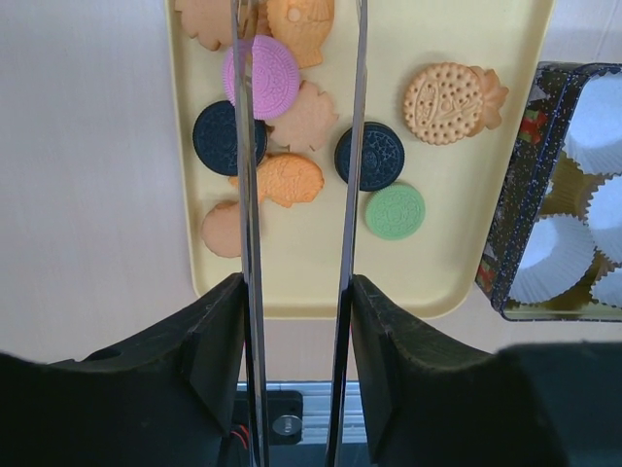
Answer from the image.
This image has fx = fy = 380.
(1) Taking image rows numbered from the top, is the row of the pink cookie @ 275,65 minus the row of the green cookie @ 396,208 positive or negative?
Solution: negative
(2) Sweeping your eyes across the image from right to left, which do you reach first, the pink cookie @ 275,65 or the green cookie @ 396,208?
Solution: the green cookie
(3) If a robot told to pick up whichever of the green cookie @ 396,208 or the pink cookie @ 275,65 is on the left grabbed the wrong one, which did it grab?
Solution: the green cookie
